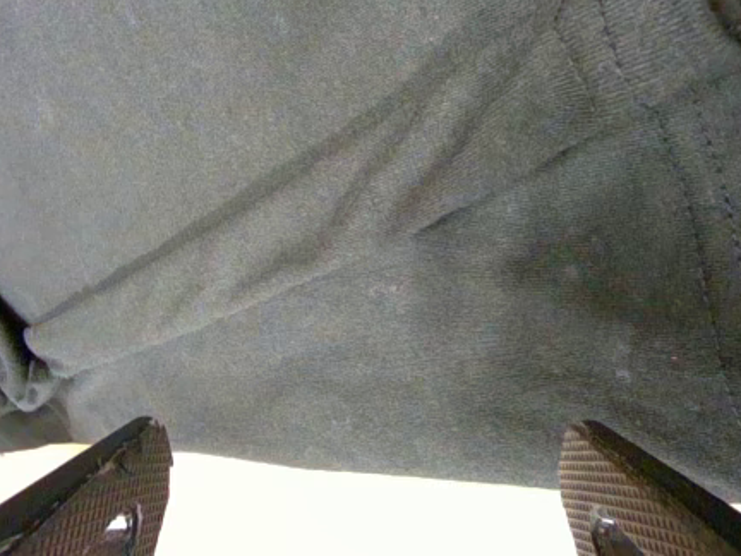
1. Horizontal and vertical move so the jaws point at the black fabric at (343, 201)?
0.6 cm left and 1.8 cm up
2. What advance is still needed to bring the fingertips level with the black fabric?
approx. 7.2 cm
